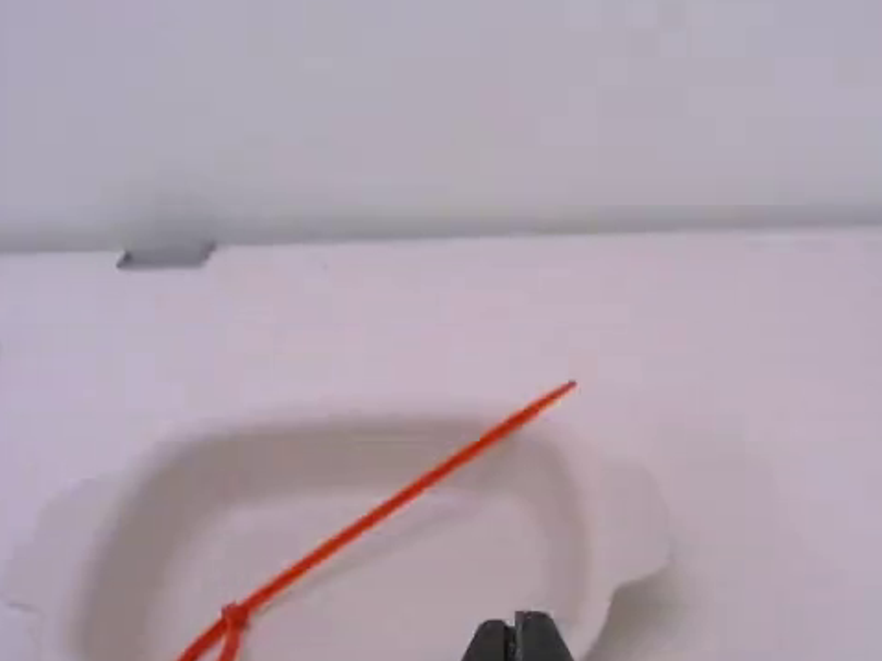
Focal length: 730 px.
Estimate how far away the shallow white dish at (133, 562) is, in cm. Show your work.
Real span ≈ 22.8 cm
Edge pixels: (24, 609), (665, 529)
Span in the image = sqrt((665 - 24)^2 + (609 - 529)^2) = 646 px
Depth = focal length * real span / span in the image = 730 * 22.8 / 646 = 25.8 cm
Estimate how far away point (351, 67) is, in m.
0.493
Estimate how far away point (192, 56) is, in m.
0.487
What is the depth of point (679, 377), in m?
0.412
